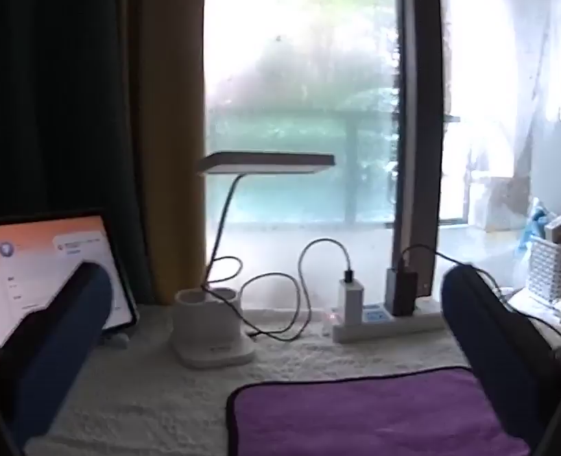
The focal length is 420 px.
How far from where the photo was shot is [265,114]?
2.425 feet

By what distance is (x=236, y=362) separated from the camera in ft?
1.715

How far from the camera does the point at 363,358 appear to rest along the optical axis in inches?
21.24

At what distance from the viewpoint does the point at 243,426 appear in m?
0.391

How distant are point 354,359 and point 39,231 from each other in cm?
44.4

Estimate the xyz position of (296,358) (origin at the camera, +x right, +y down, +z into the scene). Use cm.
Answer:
(2.1, 17.5, 54.0)

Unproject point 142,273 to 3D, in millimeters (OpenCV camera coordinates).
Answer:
(-209, 74, 621)

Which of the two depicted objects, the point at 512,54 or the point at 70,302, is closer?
the point at 70,302

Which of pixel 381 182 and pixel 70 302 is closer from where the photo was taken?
pixel 70 302

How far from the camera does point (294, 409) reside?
423 mm

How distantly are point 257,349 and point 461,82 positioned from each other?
632 mm

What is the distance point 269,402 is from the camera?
43.4 centimetres

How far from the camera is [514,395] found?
7.6cm

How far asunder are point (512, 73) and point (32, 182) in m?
0.946

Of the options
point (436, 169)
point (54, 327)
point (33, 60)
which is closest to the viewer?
point (54, 327)

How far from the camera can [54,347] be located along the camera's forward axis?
0.266 ft

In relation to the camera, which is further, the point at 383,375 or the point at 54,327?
the point at 383,375

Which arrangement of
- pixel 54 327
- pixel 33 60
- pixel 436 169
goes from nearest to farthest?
1. pixel 54 327
2. pixel 33 60
3. pixel 436 169

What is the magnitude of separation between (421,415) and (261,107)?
0.568 metres

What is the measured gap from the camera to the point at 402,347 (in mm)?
565

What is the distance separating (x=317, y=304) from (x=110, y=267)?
40.2 centimetres

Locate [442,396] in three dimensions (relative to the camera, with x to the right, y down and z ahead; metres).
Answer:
(0.182, 0.200, 0.431)

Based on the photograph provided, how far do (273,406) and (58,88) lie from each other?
19.93 inches
